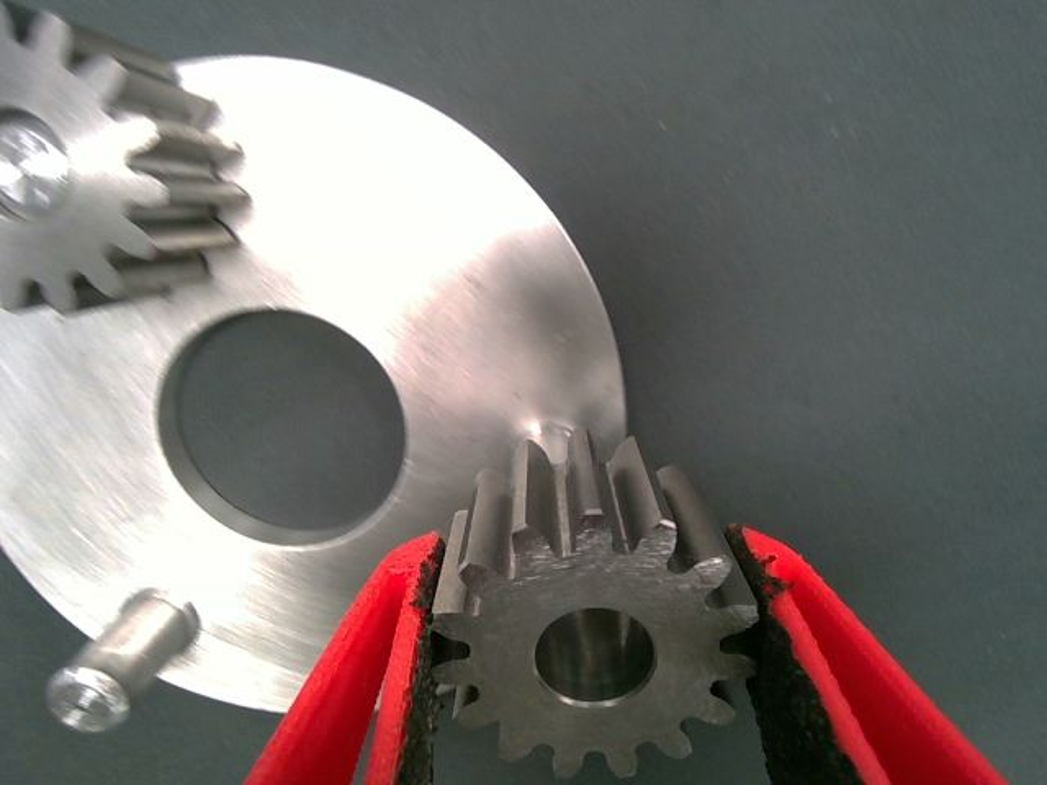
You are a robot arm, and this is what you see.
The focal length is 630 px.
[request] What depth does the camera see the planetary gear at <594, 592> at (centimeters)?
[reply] 7.6cm
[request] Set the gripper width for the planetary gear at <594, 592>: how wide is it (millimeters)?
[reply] 39mm
